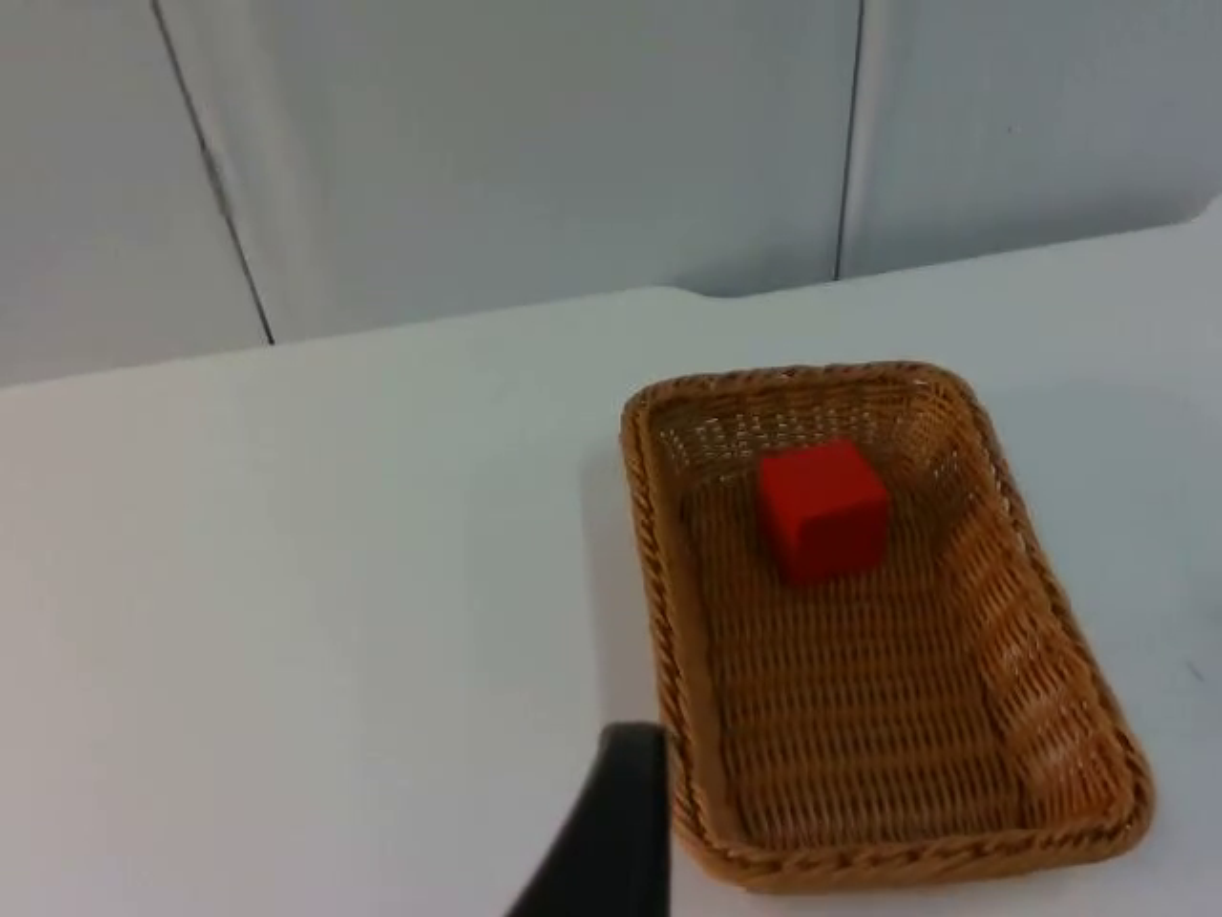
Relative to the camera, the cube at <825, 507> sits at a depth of 56.2 centimetres.
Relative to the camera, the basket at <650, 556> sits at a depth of 54.9 centimetres.
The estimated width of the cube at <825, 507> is 6.9 centimetres.
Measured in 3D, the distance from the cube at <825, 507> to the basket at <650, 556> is 8.9 centimetres.
